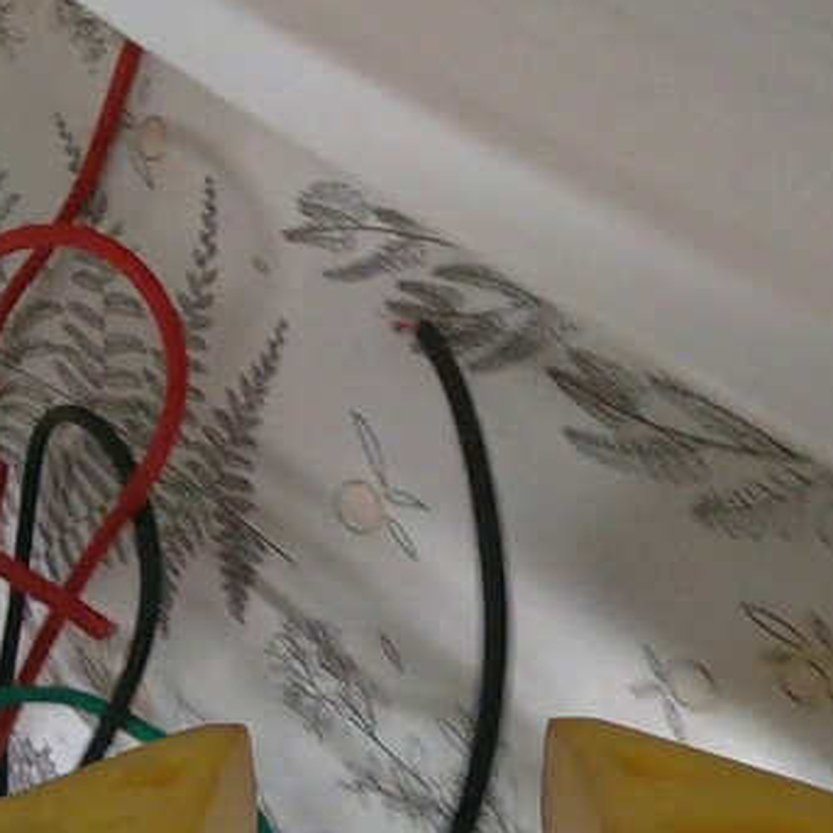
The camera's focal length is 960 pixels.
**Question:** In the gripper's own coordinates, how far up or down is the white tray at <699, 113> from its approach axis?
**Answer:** up by 2.2 in

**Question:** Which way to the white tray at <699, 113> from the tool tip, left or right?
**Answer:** right

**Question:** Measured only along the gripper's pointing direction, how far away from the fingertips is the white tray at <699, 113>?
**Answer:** 1.7 in

